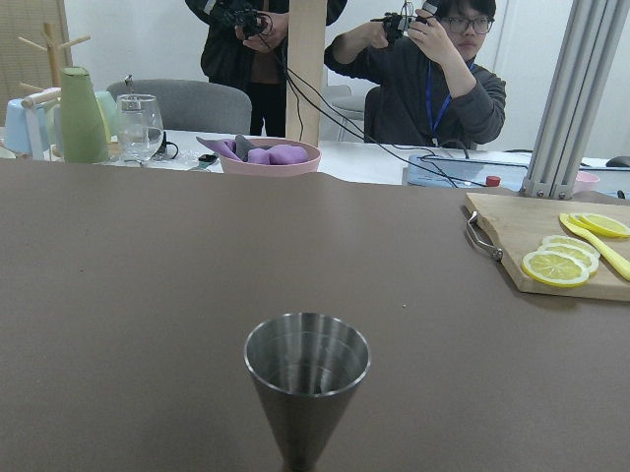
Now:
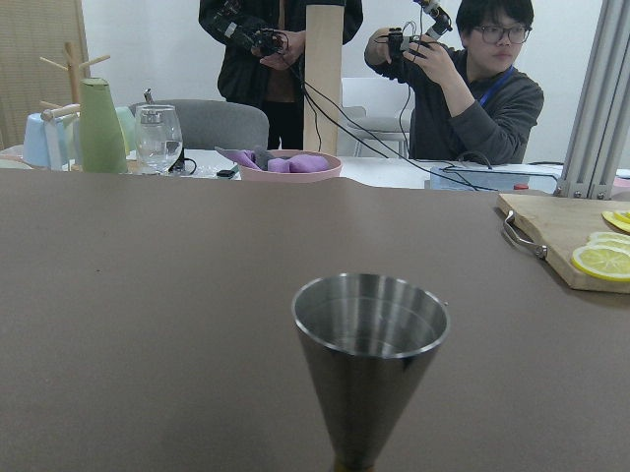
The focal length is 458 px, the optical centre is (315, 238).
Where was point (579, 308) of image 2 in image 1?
[524, 310]
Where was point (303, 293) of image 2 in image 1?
[254, 334]
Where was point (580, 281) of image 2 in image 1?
[527, 285]
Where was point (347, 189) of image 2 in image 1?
[323, 185]
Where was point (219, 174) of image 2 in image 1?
[200, 159]
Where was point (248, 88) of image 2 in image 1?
[232, 68]
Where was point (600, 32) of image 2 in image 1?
[566, 40]
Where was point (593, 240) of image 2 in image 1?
[544, 244]
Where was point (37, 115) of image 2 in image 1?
[18, 101]
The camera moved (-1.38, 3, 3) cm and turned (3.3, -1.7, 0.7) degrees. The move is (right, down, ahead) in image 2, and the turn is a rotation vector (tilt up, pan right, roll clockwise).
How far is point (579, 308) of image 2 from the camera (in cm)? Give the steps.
Same point in image 1: (524, 310)
Lens distortion: small
Without the rotation = (524, 310) rotated by (-3.3, 1.7, -0.7) degrees = (544, 336)
Parallax in x = 544 - 579 = -35 px
Pixels from centre = 544 - 315 = 229 px
Depth = (focal length · move right - pixels from centre · move ahead) / parallax = (458 · (-1.38) - 229 · 3) / (-35) = (-632.04 - 687) / (-35) = -1319.04 / (-35) = 37.7 cm
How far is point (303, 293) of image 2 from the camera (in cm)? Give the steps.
Same point in image 1: (254, 334)
Lens distortion: small
Without the rotation = (254, 334) rotated by (-3.3, 1.7, -0.7) degrees = (268, 362)
Parallax in y = 362 - 293 = 69 px
Pixels from centre = 362 - 238 = 124 px
Depth = (focal length · move down - pixels from centre · move ahead) / parallax = (458 · 3 - 124 · 3) / 69 = (1374 - 372) / 69 = 1002 / 69 = 14.5 cm
